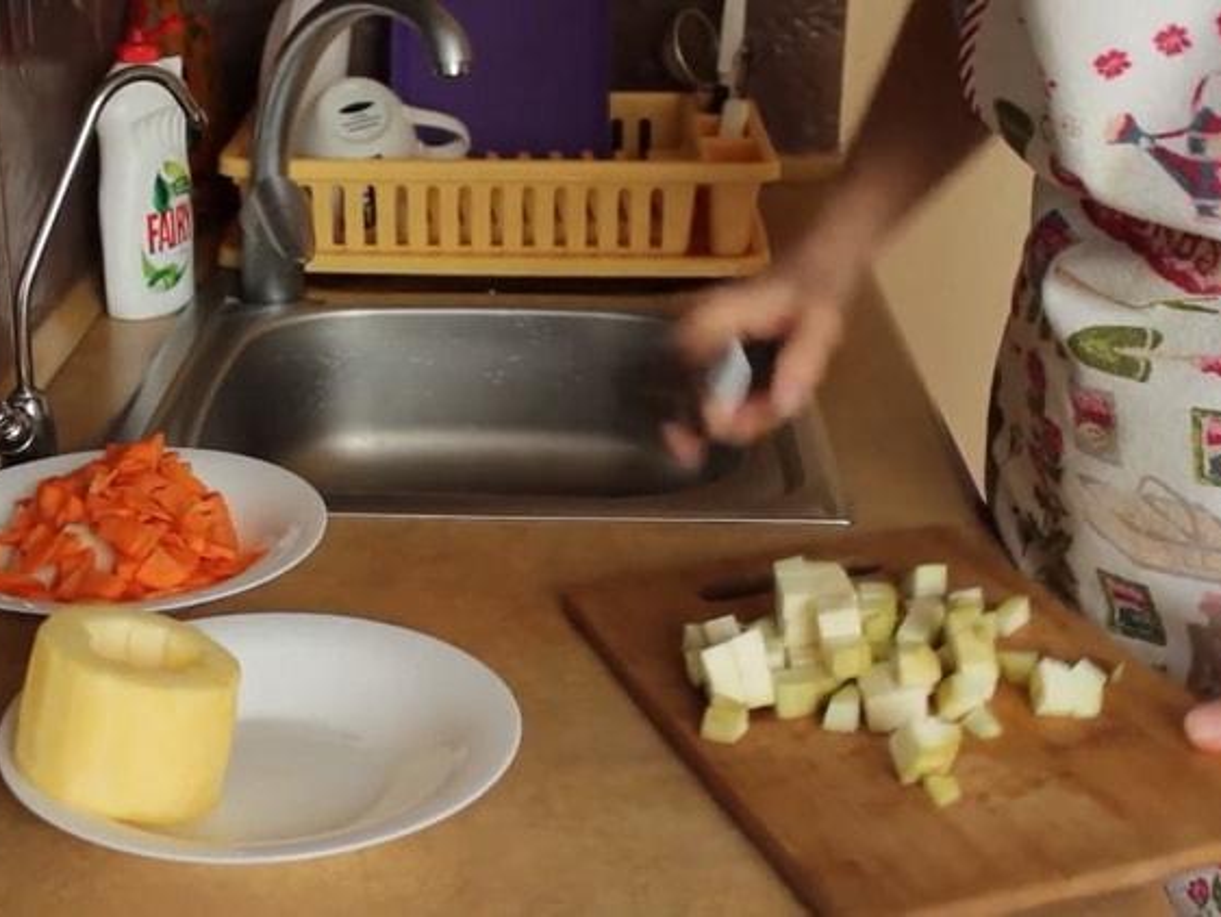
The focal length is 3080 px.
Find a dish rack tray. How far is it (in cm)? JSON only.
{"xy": [550, 205], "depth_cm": 221.2}
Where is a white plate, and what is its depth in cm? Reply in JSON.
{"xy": [324, 744], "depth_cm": 158.0}
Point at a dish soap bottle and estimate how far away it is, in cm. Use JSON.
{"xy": [144, 192], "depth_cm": 211.2}
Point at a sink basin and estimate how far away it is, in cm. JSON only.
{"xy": [470, 416], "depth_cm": 223.2}
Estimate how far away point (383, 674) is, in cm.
160.6
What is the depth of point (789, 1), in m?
2.471
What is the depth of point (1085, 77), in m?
1.657
